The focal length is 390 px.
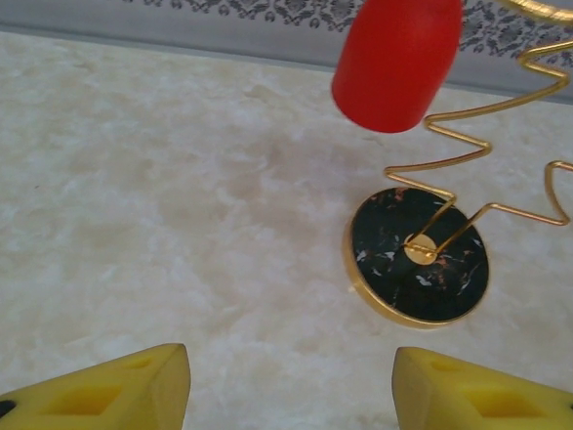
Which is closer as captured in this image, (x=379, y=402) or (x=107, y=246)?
(x=379, y=402)

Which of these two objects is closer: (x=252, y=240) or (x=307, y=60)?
(x=252, y=240)

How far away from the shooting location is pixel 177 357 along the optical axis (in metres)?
0.08

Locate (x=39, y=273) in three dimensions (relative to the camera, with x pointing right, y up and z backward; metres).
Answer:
(-0.224, -0.053, -0.345)

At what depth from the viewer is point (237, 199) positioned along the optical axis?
41.4 centimetres

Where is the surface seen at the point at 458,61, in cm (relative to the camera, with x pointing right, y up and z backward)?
(25.2, 22.5, -56.3)

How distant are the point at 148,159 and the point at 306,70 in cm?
25.0

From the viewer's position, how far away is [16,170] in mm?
391

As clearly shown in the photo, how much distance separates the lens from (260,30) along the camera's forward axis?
0.52 metres

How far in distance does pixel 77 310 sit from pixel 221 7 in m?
0.40

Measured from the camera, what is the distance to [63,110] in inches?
17.17

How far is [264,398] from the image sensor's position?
32.2 cm

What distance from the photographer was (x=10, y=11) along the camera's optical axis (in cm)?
49.4

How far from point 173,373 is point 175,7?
524 millimetres

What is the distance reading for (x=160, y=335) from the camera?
334 mm

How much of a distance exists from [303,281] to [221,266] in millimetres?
82

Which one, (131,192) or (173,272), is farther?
(131,192)
